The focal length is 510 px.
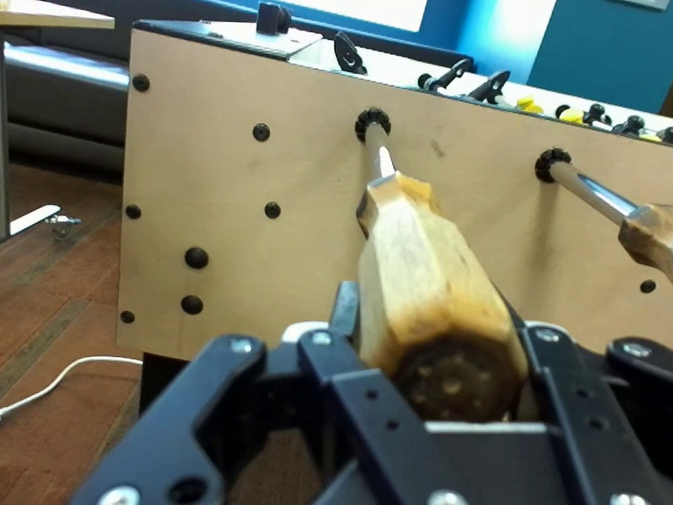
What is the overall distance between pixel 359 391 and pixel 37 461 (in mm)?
1239

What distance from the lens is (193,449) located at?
86 millimetres

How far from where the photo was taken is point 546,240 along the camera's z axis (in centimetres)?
46.1

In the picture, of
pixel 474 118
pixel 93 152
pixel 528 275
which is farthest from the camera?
pixel 93 152

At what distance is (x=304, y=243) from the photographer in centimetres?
46.1

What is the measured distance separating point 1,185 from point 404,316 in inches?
80.64

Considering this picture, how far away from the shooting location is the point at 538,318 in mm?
495

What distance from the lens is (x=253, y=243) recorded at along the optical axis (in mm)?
461

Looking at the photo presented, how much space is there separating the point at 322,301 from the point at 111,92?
208.7 centimetres

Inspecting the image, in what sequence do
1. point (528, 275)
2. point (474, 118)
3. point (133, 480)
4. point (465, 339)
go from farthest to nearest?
point (528, 275) → point (474, 118) → point (465, 339) → point (133, 480)

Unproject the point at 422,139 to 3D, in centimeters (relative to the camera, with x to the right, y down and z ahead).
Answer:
(7.0, -9.2, 42.3)

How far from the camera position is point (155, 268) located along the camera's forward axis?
0.472 m

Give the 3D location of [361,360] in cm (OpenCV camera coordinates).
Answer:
(0.5, 2.4, 11.5)

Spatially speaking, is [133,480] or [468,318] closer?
[133,480]

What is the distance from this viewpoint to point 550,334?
130 mm

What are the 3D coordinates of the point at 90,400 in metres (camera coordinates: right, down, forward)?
(-0.613, 0.367, 1.259)

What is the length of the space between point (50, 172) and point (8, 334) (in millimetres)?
1330

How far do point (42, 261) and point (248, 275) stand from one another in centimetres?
159.9

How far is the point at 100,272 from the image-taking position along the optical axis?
5.872 ft

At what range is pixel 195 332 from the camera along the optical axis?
50.2cm

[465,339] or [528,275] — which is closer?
[465,339]

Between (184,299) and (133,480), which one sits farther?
(184,299)

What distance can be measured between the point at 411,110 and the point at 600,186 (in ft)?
0.490
